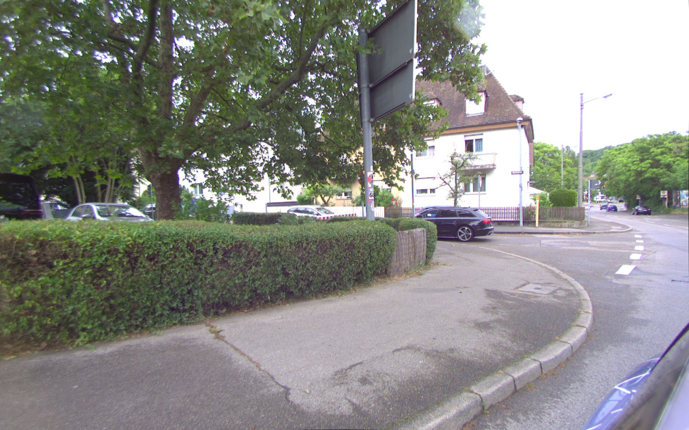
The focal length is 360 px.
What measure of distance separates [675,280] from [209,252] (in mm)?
8991

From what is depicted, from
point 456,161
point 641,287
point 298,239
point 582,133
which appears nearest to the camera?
point 298,239

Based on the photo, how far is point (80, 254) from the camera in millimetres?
3218

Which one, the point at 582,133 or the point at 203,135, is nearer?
the point at 203,135

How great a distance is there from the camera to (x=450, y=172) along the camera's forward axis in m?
27.0

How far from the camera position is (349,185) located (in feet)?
37.5

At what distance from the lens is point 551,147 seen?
2741 inches

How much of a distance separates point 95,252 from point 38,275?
0.47 m

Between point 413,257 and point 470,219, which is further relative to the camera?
point 470,219

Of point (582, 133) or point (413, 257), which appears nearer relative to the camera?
point (413, 257)

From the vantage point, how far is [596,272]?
27.1 feet

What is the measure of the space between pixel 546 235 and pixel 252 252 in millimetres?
16893

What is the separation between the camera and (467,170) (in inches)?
1039

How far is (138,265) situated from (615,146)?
8873 centimetres

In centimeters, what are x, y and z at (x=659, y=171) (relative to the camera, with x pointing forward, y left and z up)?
(5330, -4780, 569)

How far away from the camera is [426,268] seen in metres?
7.84

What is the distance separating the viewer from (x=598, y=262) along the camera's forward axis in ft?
31.3

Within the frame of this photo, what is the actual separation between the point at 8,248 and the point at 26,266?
0.20 m

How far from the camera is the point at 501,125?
82.4ft

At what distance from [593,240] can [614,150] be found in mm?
81819

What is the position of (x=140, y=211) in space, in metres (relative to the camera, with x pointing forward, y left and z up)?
(11.79, 6.62, -0.01)

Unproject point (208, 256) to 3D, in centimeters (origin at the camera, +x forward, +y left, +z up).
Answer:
(396, 146, -48)

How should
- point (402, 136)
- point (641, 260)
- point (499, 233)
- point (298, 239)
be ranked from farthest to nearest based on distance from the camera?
1. point (499, 233)
2. point (641, 260)
3. point (402, 136)
4. point (298, 239)
